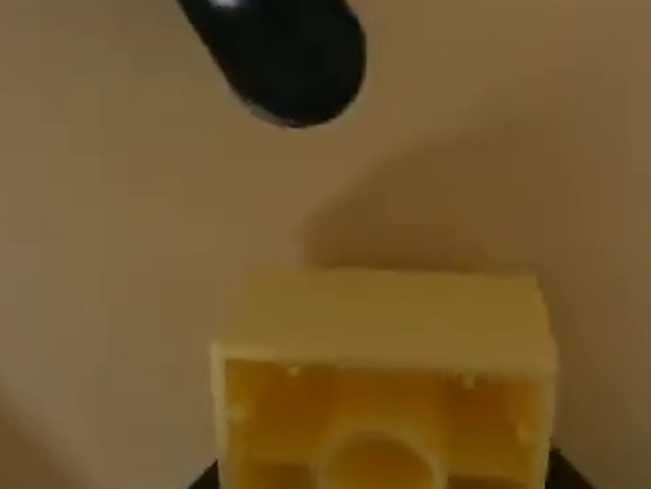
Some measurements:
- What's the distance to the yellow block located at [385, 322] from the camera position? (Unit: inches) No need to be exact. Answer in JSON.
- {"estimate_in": 3}
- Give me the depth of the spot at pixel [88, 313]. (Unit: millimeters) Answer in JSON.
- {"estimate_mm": 102}
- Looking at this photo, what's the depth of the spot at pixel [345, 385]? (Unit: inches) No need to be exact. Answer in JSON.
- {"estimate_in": 3}
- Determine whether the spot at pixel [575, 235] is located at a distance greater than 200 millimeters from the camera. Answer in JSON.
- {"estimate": false}
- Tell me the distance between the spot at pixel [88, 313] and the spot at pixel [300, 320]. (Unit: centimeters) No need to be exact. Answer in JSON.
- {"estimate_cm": 4}
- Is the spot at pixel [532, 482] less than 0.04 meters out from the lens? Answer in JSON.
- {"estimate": false}
